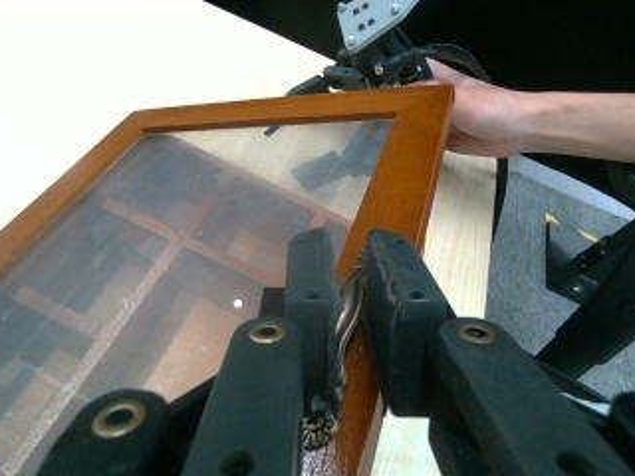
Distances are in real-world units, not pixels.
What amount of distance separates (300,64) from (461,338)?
0.45 meters

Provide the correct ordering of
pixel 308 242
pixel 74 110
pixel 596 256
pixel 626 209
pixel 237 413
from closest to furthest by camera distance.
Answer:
pixel 237 413 → pixel 308 242 → pixel 74 110 → pixel 596 256 → pixel 626 209

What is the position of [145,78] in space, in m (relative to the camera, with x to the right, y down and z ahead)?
(-0.155, -0.144, 0.382)

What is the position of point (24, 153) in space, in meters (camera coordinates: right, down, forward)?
(-0.208, -0.060, 0.298)

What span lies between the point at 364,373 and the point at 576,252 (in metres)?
1.67

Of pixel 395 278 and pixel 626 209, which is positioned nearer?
pixel 395 278

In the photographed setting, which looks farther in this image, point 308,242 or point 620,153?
point 620,153

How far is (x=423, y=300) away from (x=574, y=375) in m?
0.56

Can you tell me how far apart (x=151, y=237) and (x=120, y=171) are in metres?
0.07

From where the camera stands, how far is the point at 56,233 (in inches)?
8.61

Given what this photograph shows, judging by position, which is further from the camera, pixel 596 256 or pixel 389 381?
pixel 596 256

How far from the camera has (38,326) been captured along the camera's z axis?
0.18 m

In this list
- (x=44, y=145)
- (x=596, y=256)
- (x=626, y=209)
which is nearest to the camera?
(x=44, y=145)

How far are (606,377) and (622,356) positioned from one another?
0.12 m

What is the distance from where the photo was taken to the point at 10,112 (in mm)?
316

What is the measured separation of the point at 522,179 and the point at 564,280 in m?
0.49

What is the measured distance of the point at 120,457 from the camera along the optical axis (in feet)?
0.17

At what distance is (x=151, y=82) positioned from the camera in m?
0.38

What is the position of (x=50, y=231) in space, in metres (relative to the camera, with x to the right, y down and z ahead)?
(-0.139, -0.004, 0.219)

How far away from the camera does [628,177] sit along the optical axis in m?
0.34

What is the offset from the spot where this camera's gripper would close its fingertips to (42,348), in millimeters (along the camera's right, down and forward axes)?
(-121, 38, 61)

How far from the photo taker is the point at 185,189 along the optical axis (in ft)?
0.76

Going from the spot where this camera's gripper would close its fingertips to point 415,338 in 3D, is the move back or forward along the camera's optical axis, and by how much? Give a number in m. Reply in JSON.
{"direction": "back", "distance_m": 0.036}

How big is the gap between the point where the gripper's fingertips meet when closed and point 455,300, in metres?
0.25

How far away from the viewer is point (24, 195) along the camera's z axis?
0.919 feet

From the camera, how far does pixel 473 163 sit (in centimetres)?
45.1

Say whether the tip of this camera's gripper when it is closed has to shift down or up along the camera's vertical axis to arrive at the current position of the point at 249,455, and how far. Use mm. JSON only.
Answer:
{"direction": "down", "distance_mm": 18}
